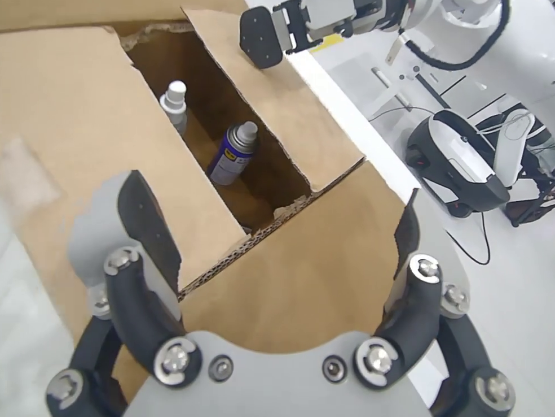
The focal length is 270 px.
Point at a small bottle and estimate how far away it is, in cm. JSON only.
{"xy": [238, 144], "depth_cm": 31.2}
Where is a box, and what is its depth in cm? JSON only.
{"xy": [65, 26], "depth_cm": 20.8}
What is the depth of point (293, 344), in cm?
18.0
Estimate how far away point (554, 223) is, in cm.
268.8
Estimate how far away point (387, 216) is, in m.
0.284
